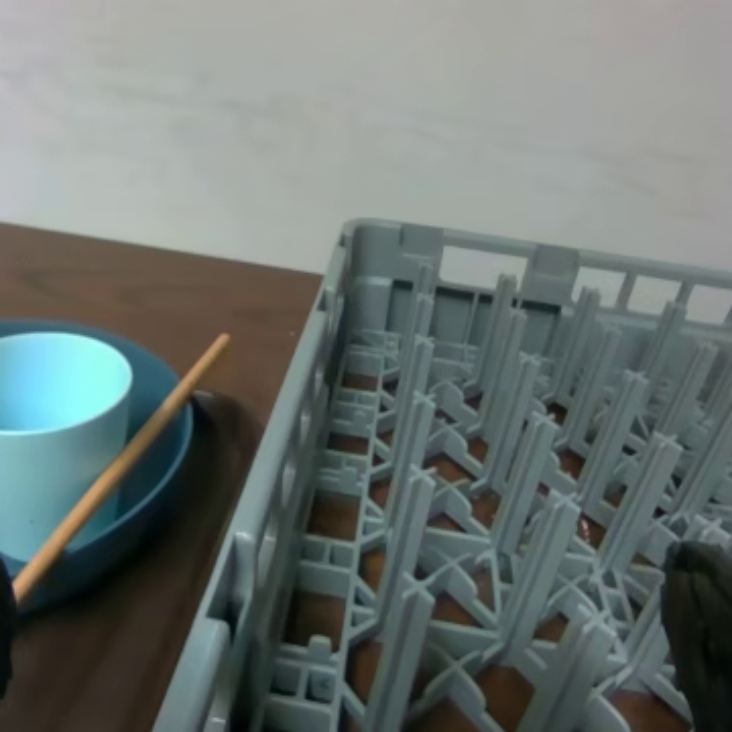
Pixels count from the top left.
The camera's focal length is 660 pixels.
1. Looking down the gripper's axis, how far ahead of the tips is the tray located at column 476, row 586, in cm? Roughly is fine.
Approx. 16 cm.
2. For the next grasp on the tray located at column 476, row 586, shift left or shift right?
Looks like right.
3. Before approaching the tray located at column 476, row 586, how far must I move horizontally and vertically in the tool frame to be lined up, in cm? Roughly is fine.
The gripper should go 7 cm right and 15 cm down.
